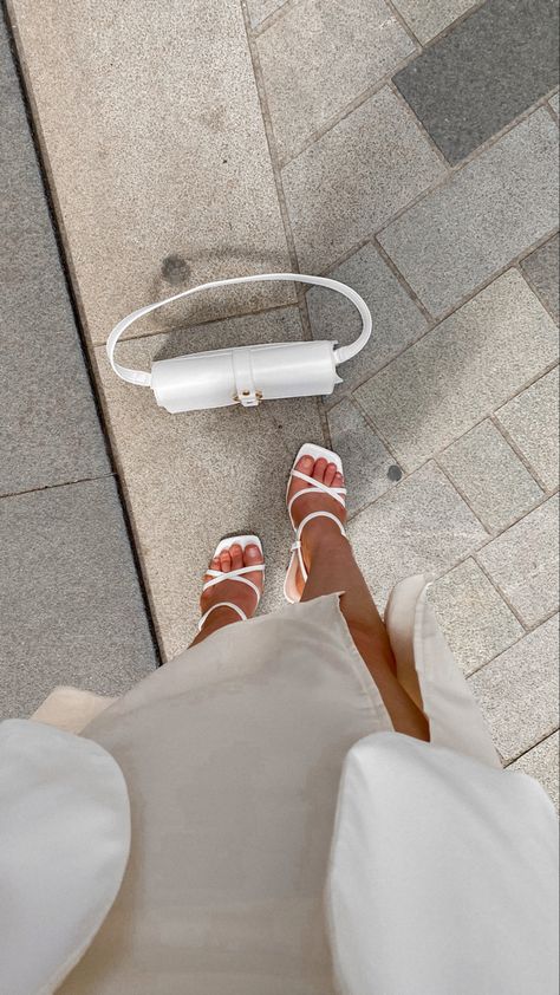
Query: Can you tell me whether the white handbag at pixel (243,361) or the beige satin skirt at pixel (252,798) is closer to the camera?
Result: The beige satin skirt.
Query: I'd like the distance from the camera to the white strappy sandal at pixel (299,529). I need it in m. No need to be exact.
Result: 1.3 meters.
Query: Quick one: is the white strappy sandal at pixel (299,529) under 0.04 meters wide?
Result: No.
